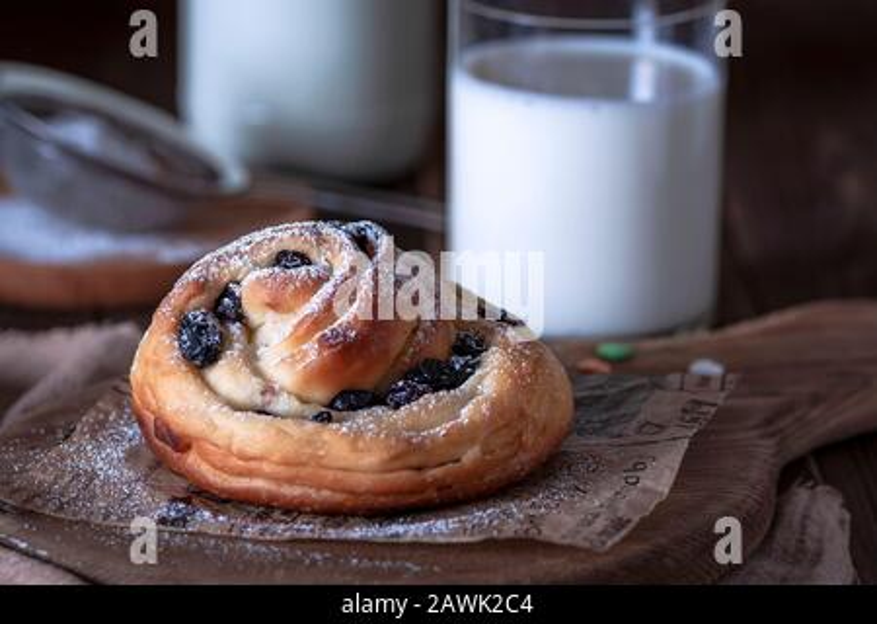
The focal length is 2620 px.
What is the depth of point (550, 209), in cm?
74.1
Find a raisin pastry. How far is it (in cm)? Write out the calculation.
Pixel: (338, 383)
Edges: (143, 344), (568, 426)
Size in pixels = sqrt((568 - 143)**2 + (426 - 344)**2) = 433 px
Real size ~ 9.6 cm
Depth = focal length * real size / size in pixels = 2620 * 9.6 / 433 = 58.1 cm
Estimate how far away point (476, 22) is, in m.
0.77
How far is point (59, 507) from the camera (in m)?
0.58
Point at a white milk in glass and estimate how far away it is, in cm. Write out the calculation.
Pixel: (591, 176)
Edges: (505, 43), (688, 320)
Size in pixels = sqrt((688 - 505)**2 + (320 - 43)**2) = 332 px
Real size ~ 9.5 cm
Depth = focal length * real size / size in pixels = 2620 * 9.5 / 332 = 75.0 cm
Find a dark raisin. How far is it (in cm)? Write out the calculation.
Pixel: (199, 338)
Edges: (195, 311), (203, 367)
Size in pixels = sqrt((203 - 195)**2 + (367 - 311)**2) = 57 px
Real size ~ 1.3 cm
Depth = focal length * real size / size in pixels = 2620 * 1.3 / 57 = 59.8 cm
